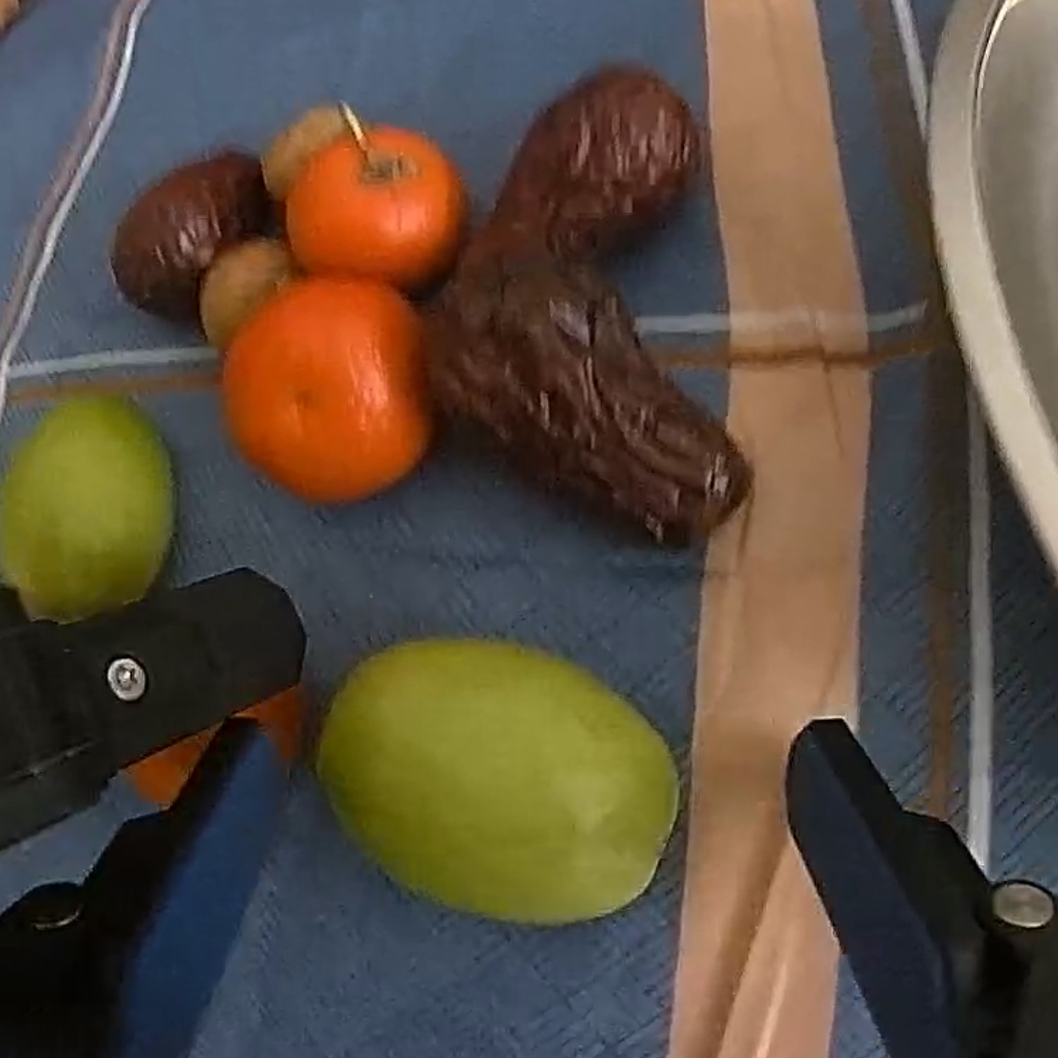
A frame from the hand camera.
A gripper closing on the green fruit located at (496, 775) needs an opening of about 4.9 cm.
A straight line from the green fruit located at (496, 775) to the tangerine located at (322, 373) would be 6.9 cm long.
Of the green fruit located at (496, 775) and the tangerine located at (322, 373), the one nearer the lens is the green fruit.
